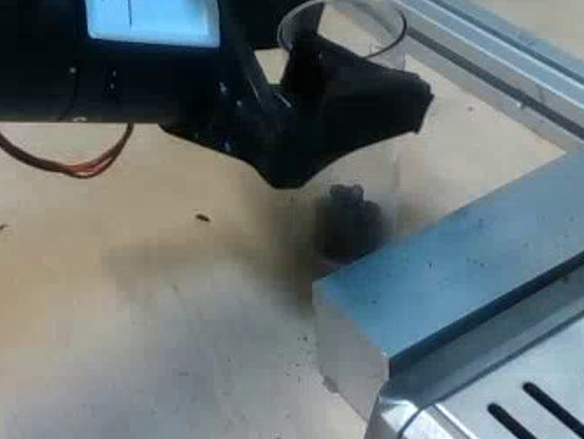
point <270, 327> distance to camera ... 18.5 inches
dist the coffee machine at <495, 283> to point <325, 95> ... 3.8 inches
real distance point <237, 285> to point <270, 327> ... 1.3 inches
